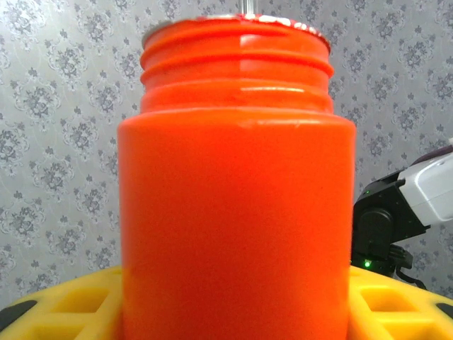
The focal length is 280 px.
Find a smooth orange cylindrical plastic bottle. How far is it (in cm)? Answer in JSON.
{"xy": [236, 151], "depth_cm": 4.9}
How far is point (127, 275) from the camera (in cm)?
6.0
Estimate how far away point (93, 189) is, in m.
0.553
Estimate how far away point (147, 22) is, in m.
0.597
